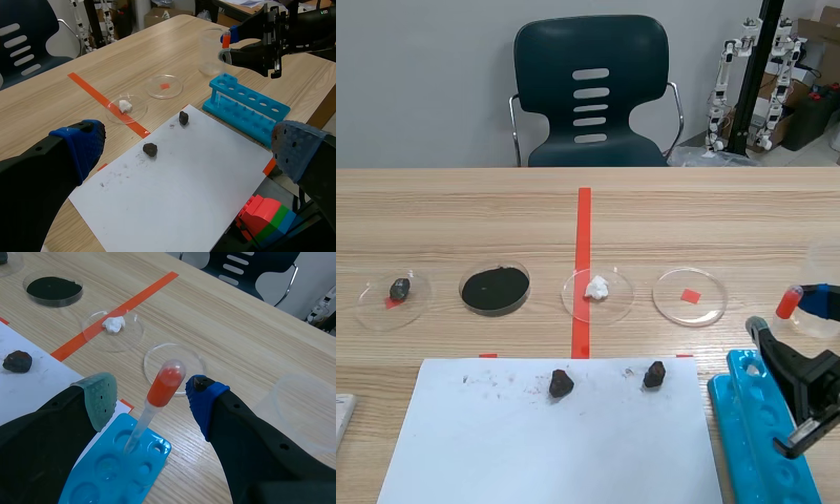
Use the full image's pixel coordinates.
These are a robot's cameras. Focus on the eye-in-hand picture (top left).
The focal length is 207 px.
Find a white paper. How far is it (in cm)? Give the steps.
Pixel: (184, 179)
Opposite edges: (142, 139), (217, 241)
Size in pixels = sqrt((217 - 142)**2 + (241 - 139)**2) = 127 px
Physical size ~ 21.3 cm
Distance from the camera = focal length * physical size / size in pixels = 207 * 21.3 / 127 = 34.7 cm
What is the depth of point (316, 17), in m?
0.28
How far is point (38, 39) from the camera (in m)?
1.05
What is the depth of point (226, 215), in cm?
30.0
